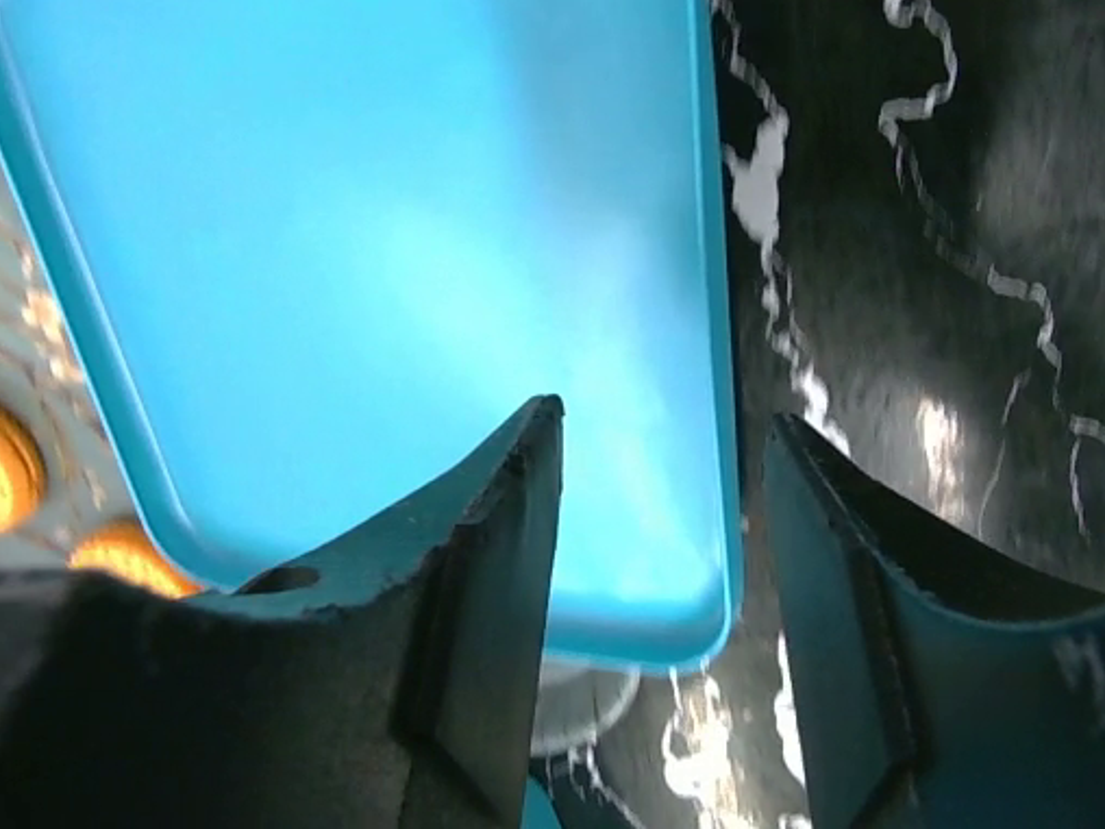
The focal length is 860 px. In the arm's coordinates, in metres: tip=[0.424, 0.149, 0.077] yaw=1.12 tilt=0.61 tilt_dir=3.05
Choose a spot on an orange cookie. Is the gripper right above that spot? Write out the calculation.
Orange cookie: pixel (1, 464)
Spot straight below the gripper: (719, 323)
Offset right in the picture ≈ -0.221 m
Offset up in the picture ≈ -0.056 m
Picture right, in the arm's axes = (cos(yaw), sin(yaw)) = (cos(1.12), sin(1.12)) = (0.436, 0.900)
Picture up, in the arm's axes = (-sin(yaw), cos(yaw)) = (-0.900, 0.436)
Move = offset right × picture right + offset up × picture up = -0.221 × (0.436, 0.900) + (-0.056) × (-0.900, 0.436) = (-0.046, -0.223) m
Target = tip + move = (0.424, 0.149) + (-0.046, -0.223) = (0.378, -0.074) m
Distance to move = √((-0.046)² + (-0.223)²) = 0.228 m
Lined up (within 0.02 m)? 0.228 ≥ 0.02, so no
